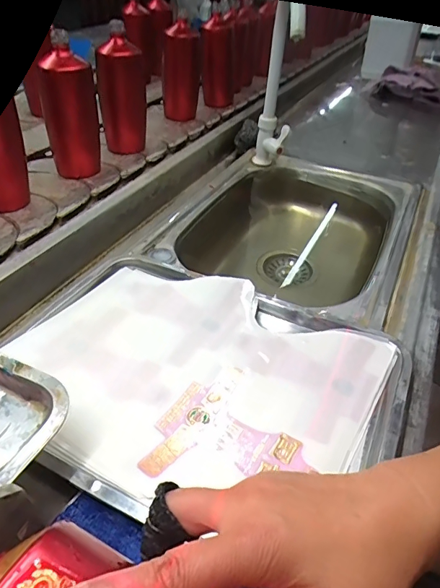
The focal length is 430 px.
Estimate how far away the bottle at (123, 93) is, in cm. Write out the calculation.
Edge pixels: (117, 31), (126, 155)
True span ≈ 22.5 cm
Span in the image = √((126 - 117)² + (155 - 31)²) = 124 px
Depth = focal length × true span / span in the image = 430 × 22.5 / 124 = 78.0 cm
